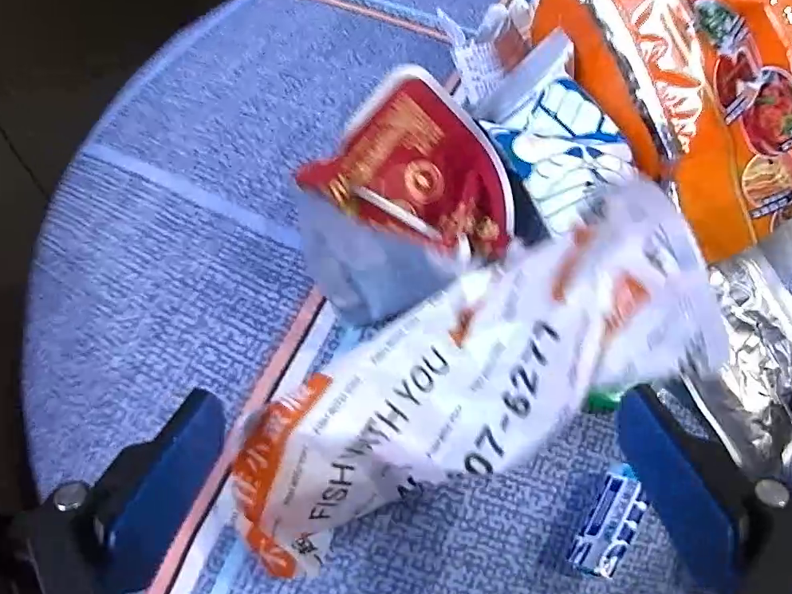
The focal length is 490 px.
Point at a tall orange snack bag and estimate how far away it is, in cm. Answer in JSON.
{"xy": [682, 14], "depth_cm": 14.7}
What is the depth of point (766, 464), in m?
0.156
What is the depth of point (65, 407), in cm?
14.4
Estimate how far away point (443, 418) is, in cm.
11.7
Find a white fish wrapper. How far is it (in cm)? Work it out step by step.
Position in the image: (482, 371)
Edge pixels: (425, 302), (509, 468)
Size in pixels = √((509 − 425)² + (468 − 302)²) = 186 px
Real size ≈ 4.9 cm
Distance from the camera = focal length × real size / size in pixels = 490 × 4.9 / 186 = 12.9 cm
